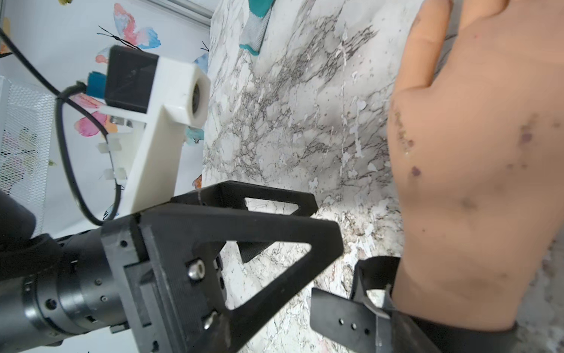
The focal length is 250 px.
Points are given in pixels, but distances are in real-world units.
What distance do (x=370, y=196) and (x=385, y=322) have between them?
94mm

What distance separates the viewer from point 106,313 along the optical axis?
4.94 inches

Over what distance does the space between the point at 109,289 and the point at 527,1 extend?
20.8 centimetres

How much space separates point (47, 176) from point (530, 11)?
76.5cm

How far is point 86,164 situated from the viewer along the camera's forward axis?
61.1 centimetres

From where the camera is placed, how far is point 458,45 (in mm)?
105

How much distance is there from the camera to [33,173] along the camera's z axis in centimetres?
54.4

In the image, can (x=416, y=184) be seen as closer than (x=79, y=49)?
Yes

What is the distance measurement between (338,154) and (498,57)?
0.131 metres

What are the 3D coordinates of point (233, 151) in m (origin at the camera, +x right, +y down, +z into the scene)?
(-0.084, -0.040, 0.458)

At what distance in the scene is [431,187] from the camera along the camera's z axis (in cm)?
9.7

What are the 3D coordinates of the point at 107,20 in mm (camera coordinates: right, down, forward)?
(-400, -333, 639)

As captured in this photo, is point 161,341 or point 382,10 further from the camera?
point 382,10

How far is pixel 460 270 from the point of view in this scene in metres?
0.089

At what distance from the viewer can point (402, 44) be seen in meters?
0.168

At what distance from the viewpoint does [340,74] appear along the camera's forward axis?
8.68 inches

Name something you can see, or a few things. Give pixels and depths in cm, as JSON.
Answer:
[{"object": "buckle", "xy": [384, 336], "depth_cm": 9.9}]
